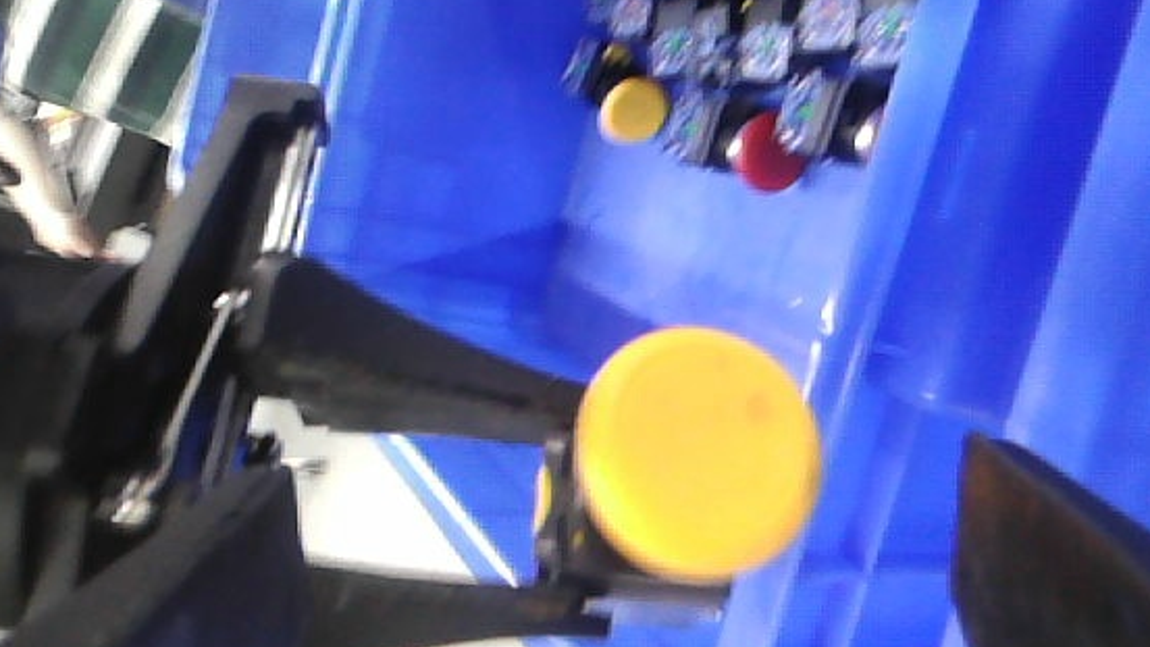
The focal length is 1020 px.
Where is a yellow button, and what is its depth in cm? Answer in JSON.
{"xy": [699, 448], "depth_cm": 15.0}
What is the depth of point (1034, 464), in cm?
10.6
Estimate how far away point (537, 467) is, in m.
0.400
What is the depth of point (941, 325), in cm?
22.5
